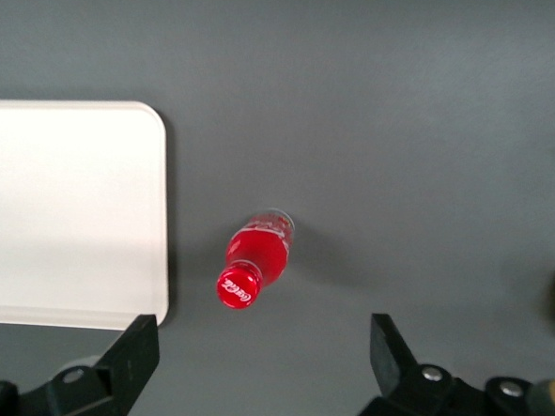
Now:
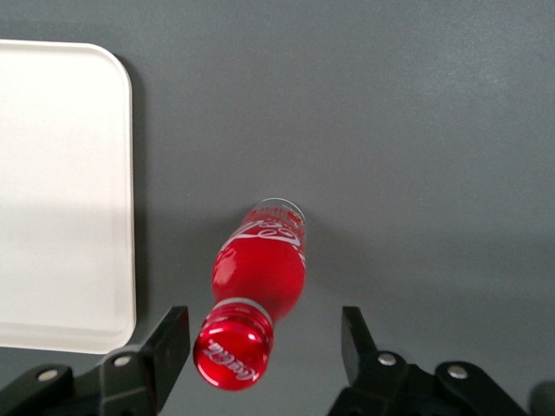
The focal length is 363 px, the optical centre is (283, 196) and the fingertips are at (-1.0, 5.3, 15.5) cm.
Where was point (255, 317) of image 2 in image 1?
[251, 267]
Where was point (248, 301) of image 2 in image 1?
[247, 261]
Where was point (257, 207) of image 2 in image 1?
[257, 214]
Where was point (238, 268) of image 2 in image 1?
[241, 245]
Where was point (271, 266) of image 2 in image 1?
[263, 246]
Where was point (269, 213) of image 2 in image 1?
[265, 217]
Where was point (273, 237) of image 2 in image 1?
[265, 229]
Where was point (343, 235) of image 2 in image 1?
[323, 234]
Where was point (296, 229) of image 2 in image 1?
[283, 228]
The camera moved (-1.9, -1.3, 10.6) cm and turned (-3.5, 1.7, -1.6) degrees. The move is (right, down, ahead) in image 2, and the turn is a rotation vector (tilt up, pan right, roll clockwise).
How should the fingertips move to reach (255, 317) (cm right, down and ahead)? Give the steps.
Same point in image 1: (251, 267)
Lens distortion: small
Corrected for the turn = (251, 267) rotated by (3.5, -1.7, 1.6) degrees = (239, 243)
Shift in y = 243 - 317 = -74 px
Pixels from centre = 243 - 196 = 47 px
Depth = (focal length · move down - pixels from centre · move ahead) / shift = (363 · (-1.3) - 47 · 10.6) / (-74) = (-471.9 - 498.2) / (-74) = -970.1 / (-74) = 13.1 cm
Right of the camera = (x - centre x) · depth / focal length = (255 - 283) · 13.1 / 363 = -1.0 cm
Down from the camera = (y - centre y) · depth / focal length = (317 - 196) · 13.1 / 363 = 4.4 cm
From the fingertips = (right, down, depth) - fingertips = (-1.0, 4.4, 13.1) - (-1.0, 5.3, 15.5) = (0.0, -0.9, -2.4) cm
Between the fingers? maybe
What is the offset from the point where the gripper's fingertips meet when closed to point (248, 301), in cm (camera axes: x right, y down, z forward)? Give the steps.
Same point in image 1: (247, 261)
Lens distortion: small
Corrected for the turn = (247, 261) rotated by (3.5, -1.7, 1.6) degrees = (235, 237)
Shift in y = 237 - 301 = -64 px
Pixels from centre = 237 - 196 = 41 px
Depth = (focal length · move down - pixels from centre · move ahead) / shift = (363 · (-1.3) - 41 · 10.6) / (-64) = (-471.9 - 434.6) / (-64) = -906.5 / (-64) = 14.2 cm
Right of the camera = (x - centre x) · depth / focal length = (248 - 283) · 14.2 / 363 = -1.4 cm
Down from the camera = (y - centre y) · depth / focal length = (301 - 196) · 14.2 / 363 = 4.1 cm
From the fingertips = (right, down, depth) - fingertips = (-1.4, 4.1, 14.2) - (-1.0, 5.3, 15.5) = (-0.4, -1.2, -1.3) cm
Between the fingers? maybe
